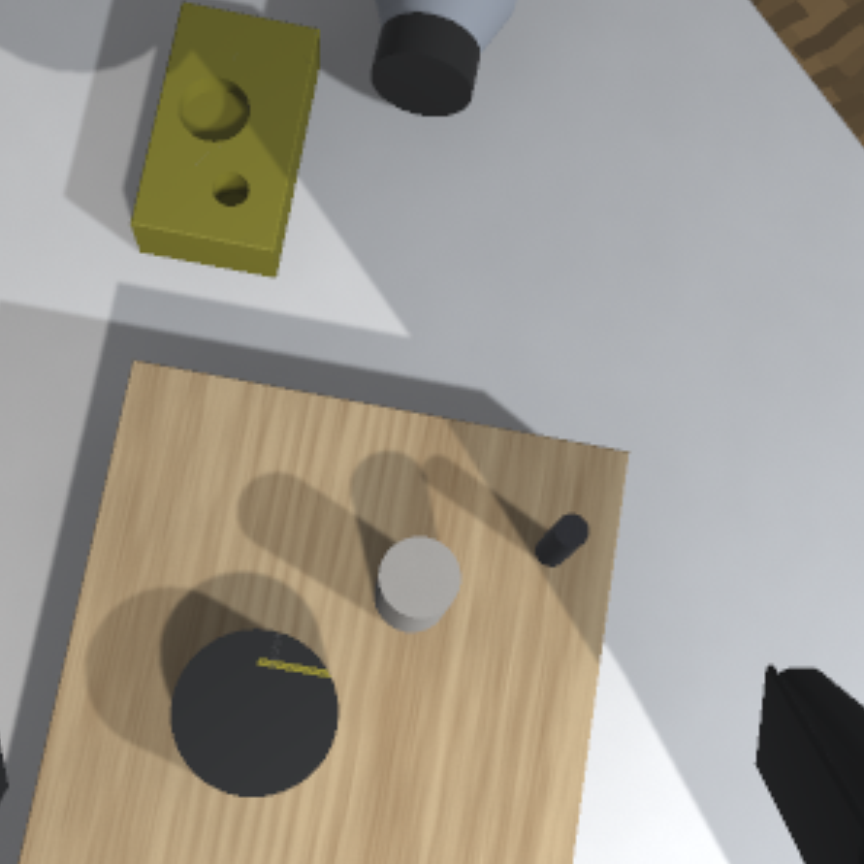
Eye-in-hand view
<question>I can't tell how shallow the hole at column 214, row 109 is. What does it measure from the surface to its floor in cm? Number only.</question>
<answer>0.7</answer>
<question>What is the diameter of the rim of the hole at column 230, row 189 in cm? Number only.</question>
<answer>1.1</answer>
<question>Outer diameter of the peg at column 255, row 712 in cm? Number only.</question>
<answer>3.9</answer>
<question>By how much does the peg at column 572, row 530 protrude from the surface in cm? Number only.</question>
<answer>2.6</answer>
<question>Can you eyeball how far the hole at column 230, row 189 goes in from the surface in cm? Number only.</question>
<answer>1.3</answer>
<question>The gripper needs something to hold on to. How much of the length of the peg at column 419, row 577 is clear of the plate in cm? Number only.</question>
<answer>2.9</answer>
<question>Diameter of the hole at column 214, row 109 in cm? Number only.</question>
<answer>2.0</answer>
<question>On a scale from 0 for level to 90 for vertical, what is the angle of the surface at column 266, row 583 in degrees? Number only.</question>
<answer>0</answer>
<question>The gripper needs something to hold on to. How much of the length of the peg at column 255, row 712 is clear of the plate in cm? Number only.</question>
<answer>1.8</answer>
